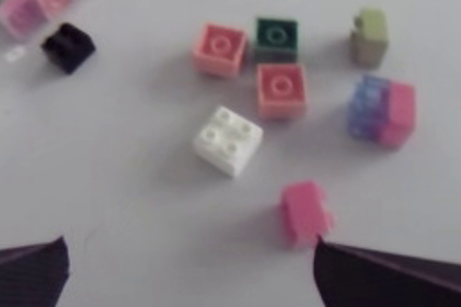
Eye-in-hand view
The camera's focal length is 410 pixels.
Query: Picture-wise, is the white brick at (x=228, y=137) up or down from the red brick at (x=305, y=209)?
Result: up
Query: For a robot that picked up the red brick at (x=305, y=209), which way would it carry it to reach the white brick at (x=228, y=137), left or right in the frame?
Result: left
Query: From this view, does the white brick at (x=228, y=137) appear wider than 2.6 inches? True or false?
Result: false
